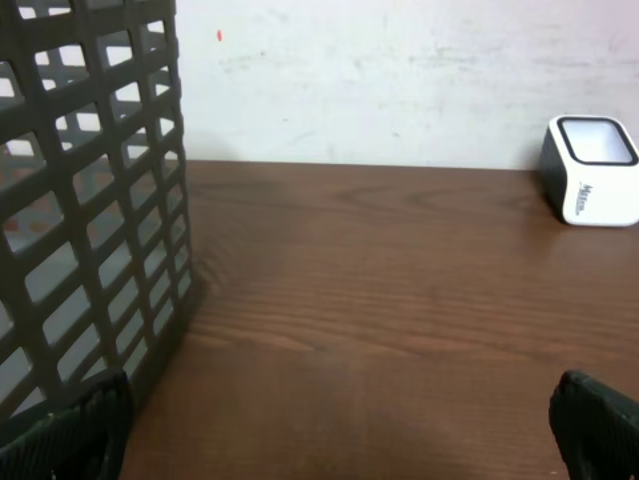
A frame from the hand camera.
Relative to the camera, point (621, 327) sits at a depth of 32.9 centimetres.
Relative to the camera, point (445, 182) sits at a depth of 55.5 centimetres.
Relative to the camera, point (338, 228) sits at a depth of 46.2 centimetres.
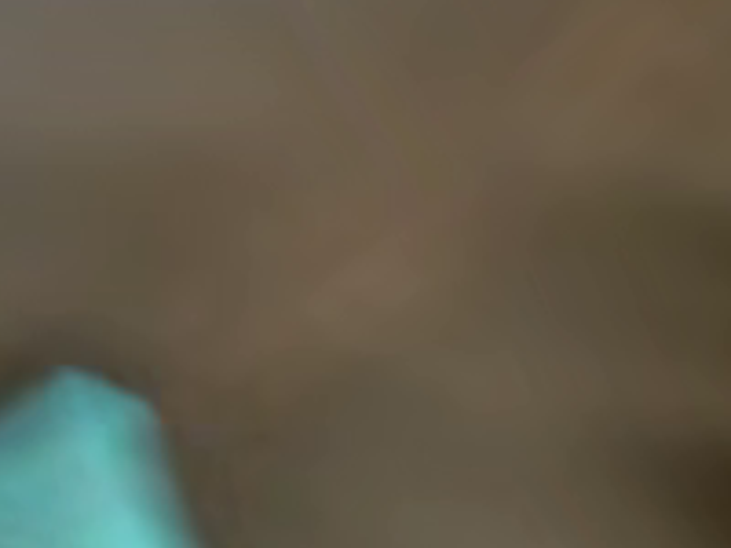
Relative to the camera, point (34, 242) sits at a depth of 39.2 centimetres.
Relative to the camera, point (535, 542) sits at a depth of 34.6 centimetres.
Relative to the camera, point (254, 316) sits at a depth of 38.2 centimetres.
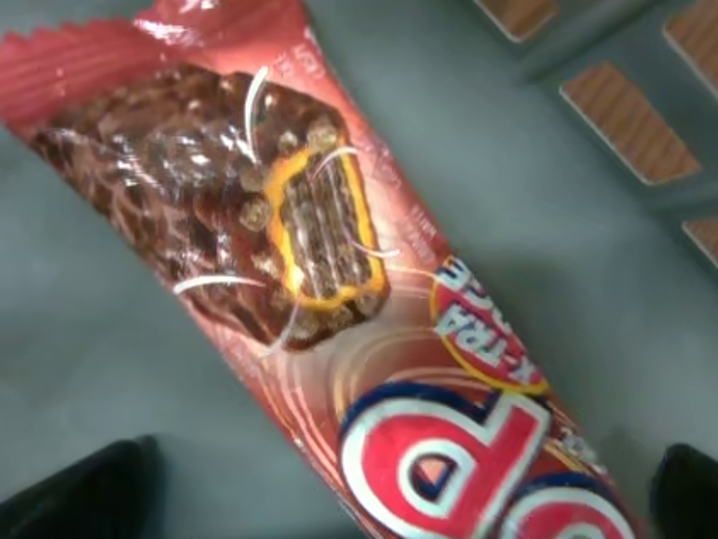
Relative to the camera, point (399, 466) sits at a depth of 9.1 centimetres.
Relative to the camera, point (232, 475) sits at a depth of 10.2 centimetres.
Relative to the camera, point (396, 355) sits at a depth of 9.2 centimetres.
